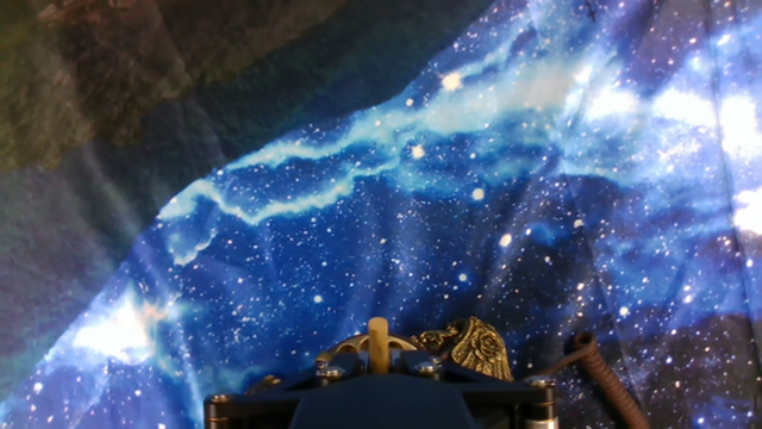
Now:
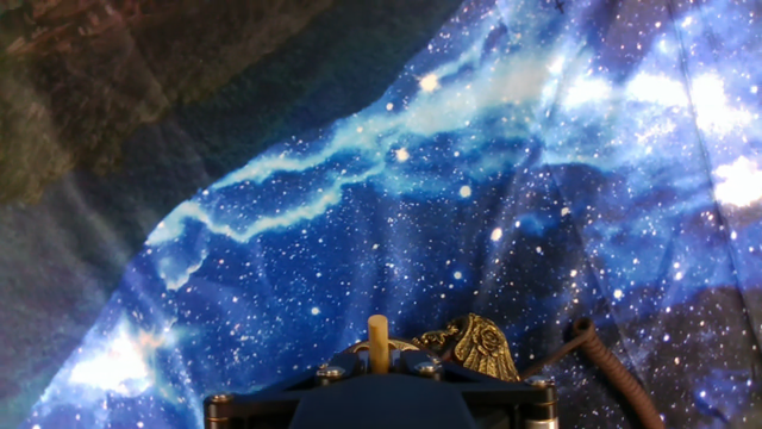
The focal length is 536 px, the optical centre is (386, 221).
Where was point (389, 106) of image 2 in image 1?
[409, 102]
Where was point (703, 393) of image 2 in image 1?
[701, 420]
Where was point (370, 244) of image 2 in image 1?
[378, 239]
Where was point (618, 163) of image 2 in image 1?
[637, 180]
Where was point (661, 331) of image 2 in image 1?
[664, 353]
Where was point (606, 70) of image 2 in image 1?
[634, 84]
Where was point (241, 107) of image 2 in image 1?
[261, 91]
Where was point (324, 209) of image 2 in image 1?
[335, 199]
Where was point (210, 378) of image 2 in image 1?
[209, 355]
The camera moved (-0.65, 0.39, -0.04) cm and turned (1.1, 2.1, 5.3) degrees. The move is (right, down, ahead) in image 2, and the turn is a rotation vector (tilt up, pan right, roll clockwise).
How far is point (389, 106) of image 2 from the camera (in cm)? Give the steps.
Same point in image 1: (409, 102)
Lens distortion: small
With the camera's turn undone = (409, 102) rotated by (-1.1, -2.1, -5.3) degrees = (379, 112)
Disparity in x = 379 - 389 = -10 px
Pixels from centre = 379 - 386 = -7 px
Depth = (focal length · move right - pixels from centre · move ahead) / disparity = (536 · (-0.65) - (-7) · (-0.04)) / (-10) = (-348.4 - 0.28) / (-10) = -348.68 / (-10) = 34.9 cm
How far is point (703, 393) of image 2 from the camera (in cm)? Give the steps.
Same point in image 1: (701, 420)
Lens distortion: small
With the camera's turn undone = (701, 420) rotated by (-1.1, -2.1, -5.3) degrees = (694, 399)
Disparity in x = 694 - 703 = -9 px, too small to triangulate
Estimated depth ≈ 43.2 cm
